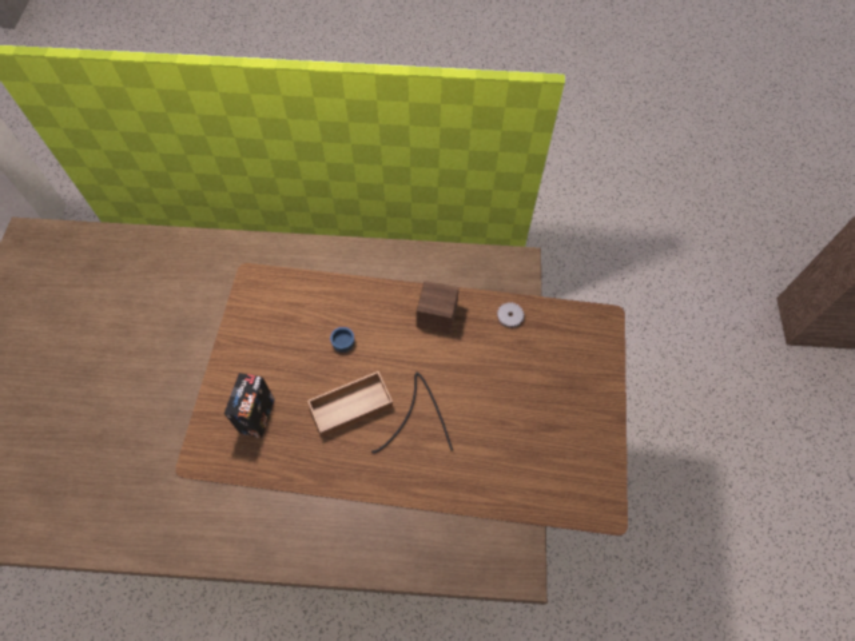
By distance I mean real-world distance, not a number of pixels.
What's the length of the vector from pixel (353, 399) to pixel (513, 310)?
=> 302 millimeters
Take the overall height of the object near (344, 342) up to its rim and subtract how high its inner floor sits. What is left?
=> 15 millimeters
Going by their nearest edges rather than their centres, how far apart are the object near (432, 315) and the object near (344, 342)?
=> 103 millimeters
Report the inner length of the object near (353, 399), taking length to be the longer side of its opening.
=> 113 millimeters
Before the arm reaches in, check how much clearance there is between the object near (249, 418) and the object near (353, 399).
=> 56 millimeters
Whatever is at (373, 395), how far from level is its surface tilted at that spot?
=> 0 degrees
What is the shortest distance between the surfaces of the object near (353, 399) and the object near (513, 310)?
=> 218 millimeters
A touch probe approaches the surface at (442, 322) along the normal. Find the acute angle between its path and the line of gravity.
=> 89 degrees
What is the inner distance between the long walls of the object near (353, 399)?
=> 51 millimeters
